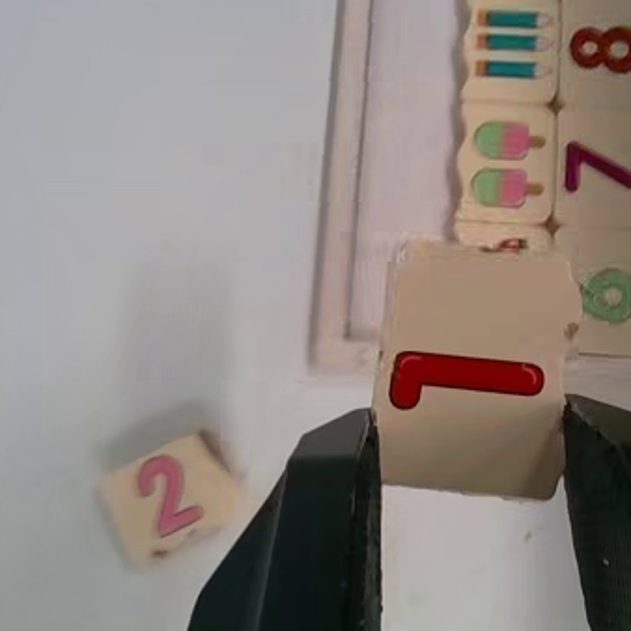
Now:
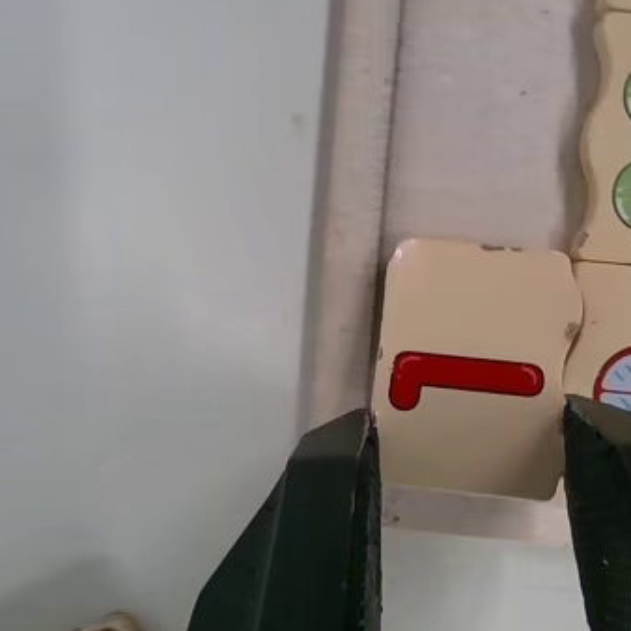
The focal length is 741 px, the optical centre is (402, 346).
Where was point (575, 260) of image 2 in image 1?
[455, 220]
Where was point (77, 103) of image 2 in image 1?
[201, 152]
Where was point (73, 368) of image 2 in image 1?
[192, 287]
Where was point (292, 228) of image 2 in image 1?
[310, 210]
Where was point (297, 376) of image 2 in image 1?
[313, 286]
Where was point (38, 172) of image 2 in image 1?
[179, 187]
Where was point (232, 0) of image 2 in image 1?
[281, 103]
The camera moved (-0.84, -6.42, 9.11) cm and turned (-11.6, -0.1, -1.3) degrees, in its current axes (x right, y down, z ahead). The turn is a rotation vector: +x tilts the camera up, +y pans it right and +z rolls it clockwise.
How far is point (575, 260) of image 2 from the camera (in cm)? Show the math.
Same point in image 1: (455, 220)
Lens distortion: small
Corrected for the turn = (455, 220) rotated by (11.6, 0.1, 1.3) degrees = (464, 59)
Shift in y = 59 - 260 = -201 px
Pixels from centre = 59 - 346 = -287 px
Depth = (focal length · move down - pixels from centre · move ahead) / shift = (741 · (-6.42) - (-287) · 9.11) / (-201) = (-4757.22 - (-2614.57)) / (-201) = -2142.65 / (-201) = 10.7 cm
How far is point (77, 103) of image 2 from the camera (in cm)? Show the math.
Same point in image 1: (201, 152)
Lens distortion: small
Corrected for the turn = (201, 152) rotated by (11.6, 0.1, 1.3) degrees = (193, -25)
Shift in y = -25 - 103 = -128 px
Pixels from centre = -25 - 346 = -371 px
Depth = (focal length · move down - pixels from centre · move ahead) / shift = (741 · (-6.42) - (-371) · 9.11) / (-128) = (-4757.22 - (-3379.81)) / (-128) = -1377.41 / (-128) = 10.8 cm
